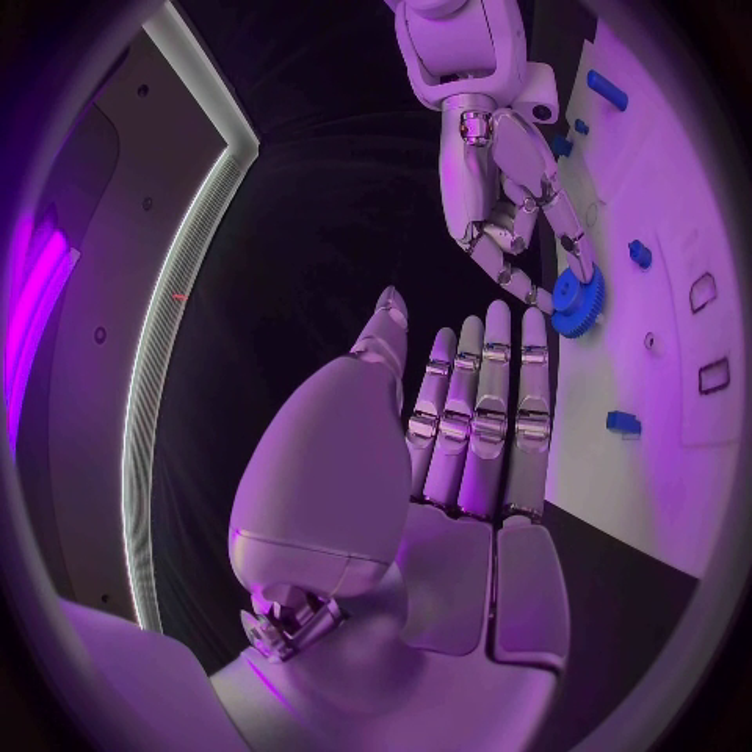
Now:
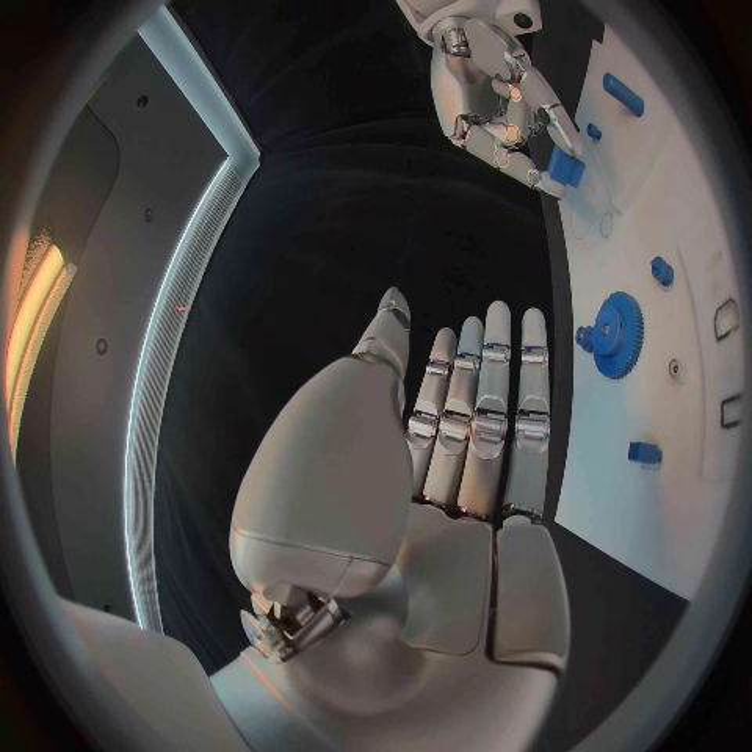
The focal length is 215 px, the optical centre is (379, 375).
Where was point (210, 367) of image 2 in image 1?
[209, 355]
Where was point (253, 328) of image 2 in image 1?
[251, 317]
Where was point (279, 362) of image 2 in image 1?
[277, 351]
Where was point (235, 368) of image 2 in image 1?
[234, 357]
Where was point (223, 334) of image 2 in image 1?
[221, 323]
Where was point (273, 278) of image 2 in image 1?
[272, 267]
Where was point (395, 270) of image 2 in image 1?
[392, 262]
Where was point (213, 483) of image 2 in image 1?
[211, 470]
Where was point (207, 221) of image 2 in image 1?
[206, 210]
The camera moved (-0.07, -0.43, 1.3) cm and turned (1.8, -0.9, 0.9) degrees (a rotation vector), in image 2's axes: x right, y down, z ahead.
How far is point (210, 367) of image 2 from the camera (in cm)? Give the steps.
Match in image 1: (209, 355)
Lens distortion: too large to triangulate
Estimated depth ≈ 71.4 cm
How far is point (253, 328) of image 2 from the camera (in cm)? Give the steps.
Match in image 1: (251, 317)
Lens distortion: too large to triangulate
Estimated depth ≈ 67.4 cm
